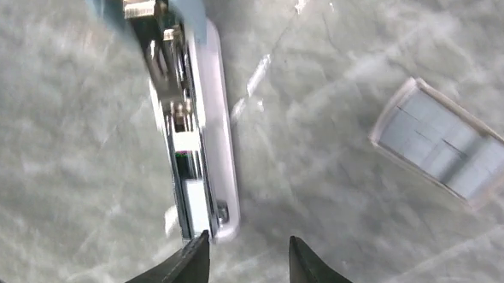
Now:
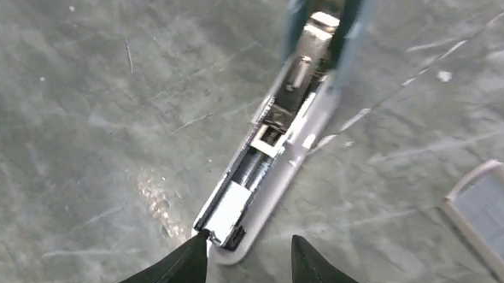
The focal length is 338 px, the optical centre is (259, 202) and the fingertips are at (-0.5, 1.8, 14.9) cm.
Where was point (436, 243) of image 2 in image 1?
[374, 172]
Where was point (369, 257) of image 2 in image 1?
[315, 204]
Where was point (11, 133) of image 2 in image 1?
out of view
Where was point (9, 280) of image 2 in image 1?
out of view
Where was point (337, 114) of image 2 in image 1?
[236, 73]
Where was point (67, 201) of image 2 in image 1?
[55, 239]
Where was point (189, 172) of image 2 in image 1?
[131, 183]
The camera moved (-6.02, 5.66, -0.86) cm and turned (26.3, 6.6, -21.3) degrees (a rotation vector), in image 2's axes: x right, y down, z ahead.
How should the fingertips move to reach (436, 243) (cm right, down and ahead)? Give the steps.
Match in image 1: (374, 172)
Lens distortion: small
With the camera's turn undone = (374, 172) rotated by (-26.3, -6.6, 21.3) degrees = (314, 369)
Parallax in y = 369 - 243 = 126 px
Pixels from centre = 369 - 202 = 167 px
Depth = (focal length * move down - pixels from centre * move ahead) / parallax = (338 * 5.66 - 167 * (-0.86)) / 126 = (1913.08 - (-143.62)) / 126 = 2056.7 / 126 = 16.3 cm
Right of the camera = (x - centre x) * depth / focal length = (436 - 259) * 16.3 / 338 = 8.5 cm
Down from the camera = (y - centre y) * depth / focal length = (243 - 202) * 16.3 / 338 = 2.0 cm
Offset = (right, down, depth) - fingertips = (8.5, 2.0, 16.3) - (-0.5, 1.8, 14.9) = (9.0, 0.2, 1.4) cm
Is that point where the fingertips would close? no
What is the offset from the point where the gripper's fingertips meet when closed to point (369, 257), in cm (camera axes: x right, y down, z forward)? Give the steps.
Match in image 1: (315, 204)
Lens distortion: small
With the camera's turn undone = (315, 204) rotated by (-26.3, -6.6, 21.3) degrees = (244, 383)
Parallax in y = 383 - 257 = 126 px
Pixels from centre = 383 - 202 = 181 px
Depth = (focal length * move down - pixels from centre * move ahead) / parallax = (338 * 5.66 - 181 * (-0.86)) / 126 = (1913.08 - (-155.66)) / 126 = 2068.74 / 126 = 16.4 cm
Right of the camera = (x - centre x) * depth / focal length = (369 - 259) * 16.4 / 338 = 5.3 cm
Down from the camera = (y - centre y) * depth / focal length = (257 - 202) * 16.4 / 338 = 2.7 cm
Offset = (right, down, depth) - fingertips = (5.3, 2.7, 16.4) - (-0.5, 1.8, 14.9) = (5.8, 0.9, 1.5) cm
Is that point where the fingertips would close? no
